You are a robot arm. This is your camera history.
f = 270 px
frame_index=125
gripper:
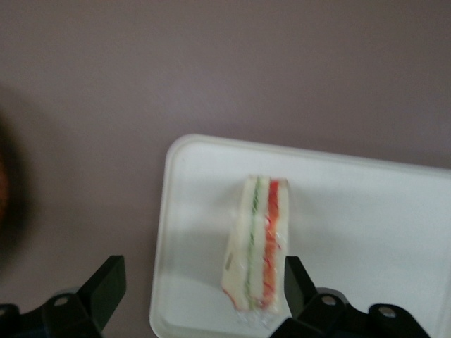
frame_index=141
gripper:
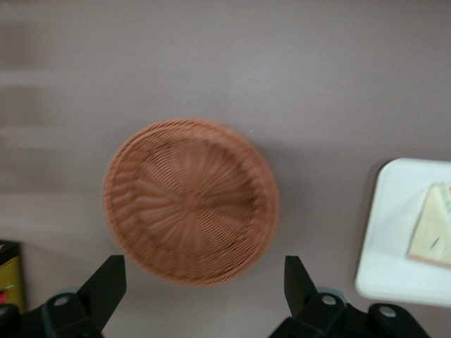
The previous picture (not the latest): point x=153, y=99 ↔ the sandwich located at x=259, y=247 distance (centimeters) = 20.7
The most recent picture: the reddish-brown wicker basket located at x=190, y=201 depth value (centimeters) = 49.0
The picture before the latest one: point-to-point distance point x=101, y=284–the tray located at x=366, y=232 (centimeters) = 30.8
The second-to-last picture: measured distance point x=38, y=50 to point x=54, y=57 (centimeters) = 2.0
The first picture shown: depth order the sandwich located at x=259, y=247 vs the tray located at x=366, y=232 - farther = tray
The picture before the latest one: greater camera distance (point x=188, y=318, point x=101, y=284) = point x=188, y=318
